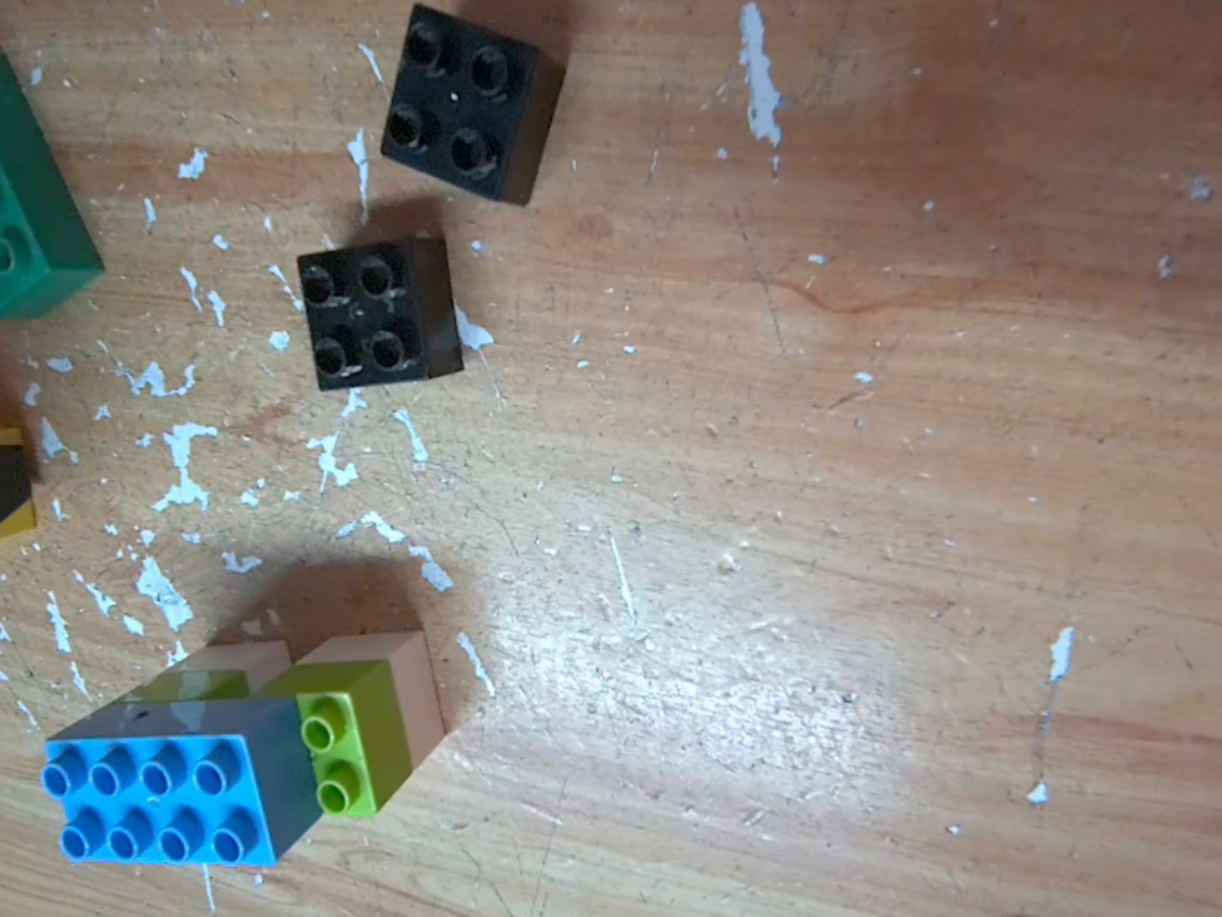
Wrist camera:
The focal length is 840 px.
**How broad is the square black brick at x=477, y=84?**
0.036 m

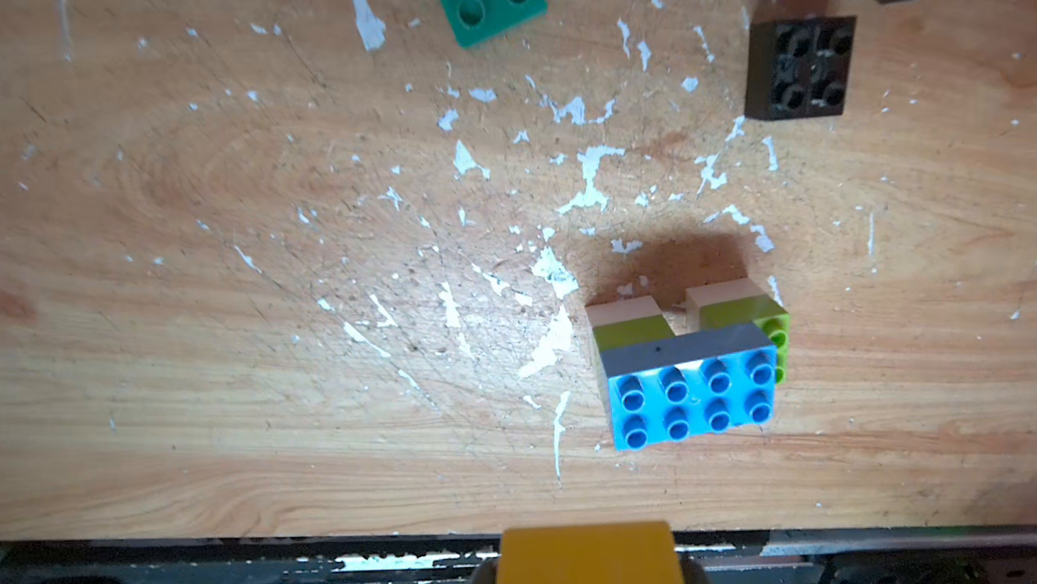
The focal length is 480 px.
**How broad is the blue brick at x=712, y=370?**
0.036 m

